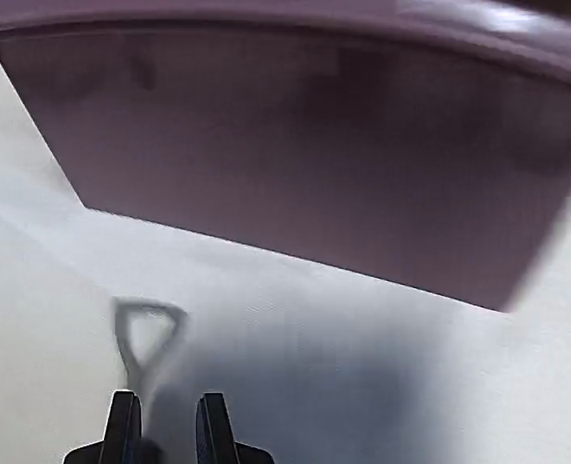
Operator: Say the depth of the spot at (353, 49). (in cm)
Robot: ~8.3 cm
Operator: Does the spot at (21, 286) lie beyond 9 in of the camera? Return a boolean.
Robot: false
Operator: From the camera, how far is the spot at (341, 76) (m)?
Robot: ~0.090 m
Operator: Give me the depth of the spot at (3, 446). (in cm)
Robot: ~12.5 cm
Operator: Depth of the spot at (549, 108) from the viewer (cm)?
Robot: ~7.7 cm
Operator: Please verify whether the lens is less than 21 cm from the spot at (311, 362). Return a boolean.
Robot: true
